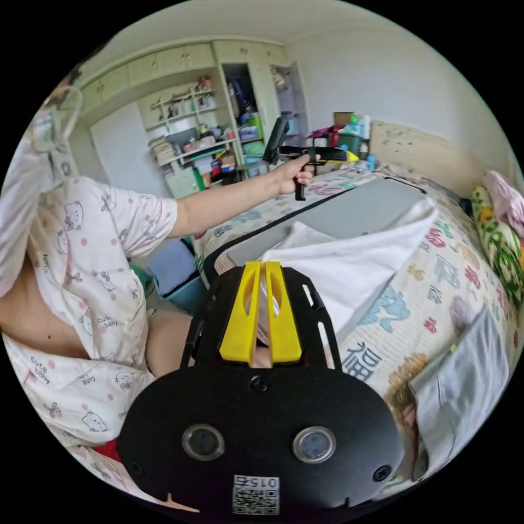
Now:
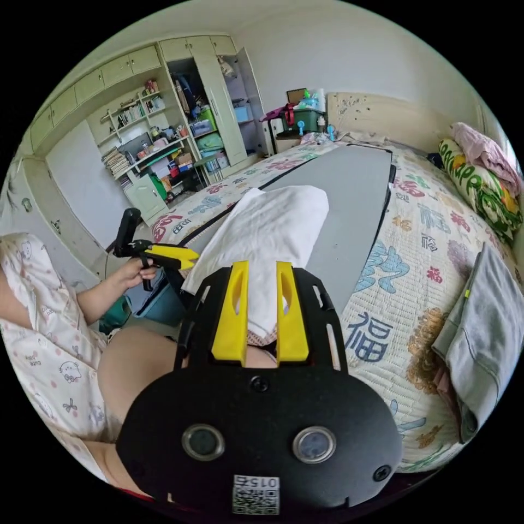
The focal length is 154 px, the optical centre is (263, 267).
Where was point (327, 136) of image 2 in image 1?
[367, 164]
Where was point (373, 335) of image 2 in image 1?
[364, 362]
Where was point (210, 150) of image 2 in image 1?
[254, 157]
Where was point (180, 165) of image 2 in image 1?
[222, 165]
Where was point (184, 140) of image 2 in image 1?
[230, 143]
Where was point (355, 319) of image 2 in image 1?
[353, 345]
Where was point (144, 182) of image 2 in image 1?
[186, 174]
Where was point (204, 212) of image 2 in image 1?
[245, 222]
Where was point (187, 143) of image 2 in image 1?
[232, 146]
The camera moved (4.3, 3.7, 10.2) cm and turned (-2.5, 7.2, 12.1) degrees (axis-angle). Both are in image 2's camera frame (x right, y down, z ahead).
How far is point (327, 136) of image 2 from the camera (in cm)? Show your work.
Same point in image 1: (367, 164)
Lens distortion: too large to triangulate
Estimated depth ≈ 160.7 cm
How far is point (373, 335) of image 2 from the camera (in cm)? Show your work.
Same point in image 1: (364, 362)
Lens distortion: too large to triangulate
Estimated depth ≈ 27.2 cm
